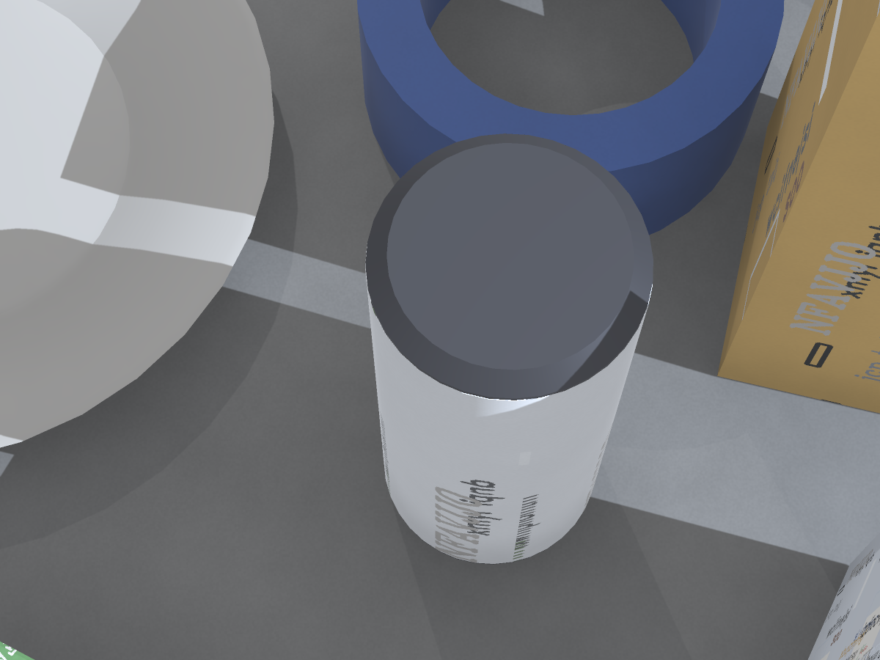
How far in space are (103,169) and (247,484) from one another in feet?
0.313

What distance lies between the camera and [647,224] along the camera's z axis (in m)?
0.460

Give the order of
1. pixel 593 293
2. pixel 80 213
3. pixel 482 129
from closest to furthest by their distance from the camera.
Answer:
pixel 593 293, pixel 482 129, pixel 80 213

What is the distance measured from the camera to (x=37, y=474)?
1.457ft

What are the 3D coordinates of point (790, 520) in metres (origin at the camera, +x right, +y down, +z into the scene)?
(0.088, 0.048, 0.440)

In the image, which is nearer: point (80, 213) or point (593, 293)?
point (593, 293)

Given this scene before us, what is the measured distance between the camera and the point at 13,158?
1.547 ft

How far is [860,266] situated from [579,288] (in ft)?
0.283

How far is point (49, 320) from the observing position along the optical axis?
450 millimetres

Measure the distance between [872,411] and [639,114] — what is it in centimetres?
9.9

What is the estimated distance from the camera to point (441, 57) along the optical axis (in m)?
0.433

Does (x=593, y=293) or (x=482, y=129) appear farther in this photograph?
(x=482, y=129)

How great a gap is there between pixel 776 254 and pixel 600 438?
5.5 centimetres

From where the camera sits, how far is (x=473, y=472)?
0.360 meters

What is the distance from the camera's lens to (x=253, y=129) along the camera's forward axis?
461 millimetres

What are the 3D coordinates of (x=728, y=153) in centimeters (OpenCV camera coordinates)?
(7.5, -4.6, 45.9)

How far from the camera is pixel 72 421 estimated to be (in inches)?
17.69
